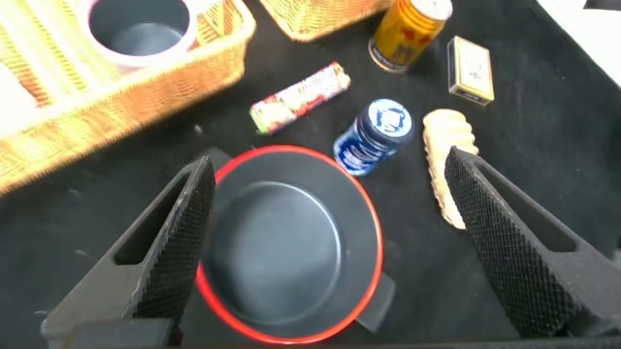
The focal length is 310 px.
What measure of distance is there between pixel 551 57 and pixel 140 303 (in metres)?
0.721

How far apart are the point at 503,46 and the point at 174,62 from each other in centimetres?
53.4

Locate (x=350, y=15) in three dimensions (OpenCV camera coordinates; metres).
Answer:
(0.062, -0.211, 0.419)

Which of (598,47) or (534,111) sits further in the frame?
(598,47)

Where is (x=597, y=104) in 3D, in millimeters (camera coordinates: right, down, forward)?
(512, -121, 543)

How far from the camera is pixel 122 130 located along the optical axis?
11.02 inches

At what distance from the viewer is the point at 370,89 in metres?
0.398

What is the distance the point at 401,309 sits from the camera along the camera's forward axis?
11.98 inches

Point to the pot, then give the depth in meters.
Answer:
(281, 241), 0.292 meters

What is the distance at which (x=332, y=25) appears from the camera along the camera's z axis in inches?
15.99

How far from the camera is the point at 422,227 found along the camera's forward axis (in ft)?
1.141

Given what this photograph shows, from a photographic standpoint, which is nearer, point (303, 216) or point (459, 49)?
point (303, 216)

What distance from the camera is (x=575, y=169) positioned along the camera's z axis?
463 mm

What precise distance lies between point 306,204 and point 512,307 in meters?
0.232

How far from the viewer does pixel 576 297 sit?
65mm

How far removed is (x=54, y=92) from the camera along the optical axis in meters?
0.276

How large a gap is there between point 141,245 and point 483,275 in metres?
0.377

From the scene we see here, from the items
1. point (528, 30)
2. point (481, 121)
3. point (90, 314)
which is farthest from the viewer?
point (528, 30)
